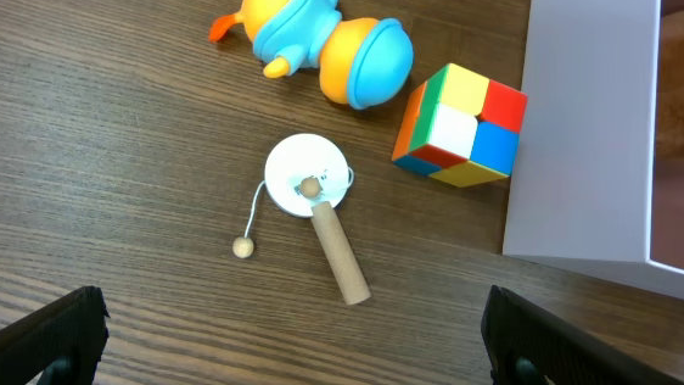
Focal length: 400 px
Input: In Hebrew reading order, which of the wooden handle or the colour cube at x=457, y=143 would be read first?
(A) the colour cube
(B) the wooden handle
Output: (A)
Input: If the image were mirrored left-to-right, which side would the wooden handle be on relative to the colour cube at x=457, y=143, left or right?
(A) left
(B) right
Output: (B)
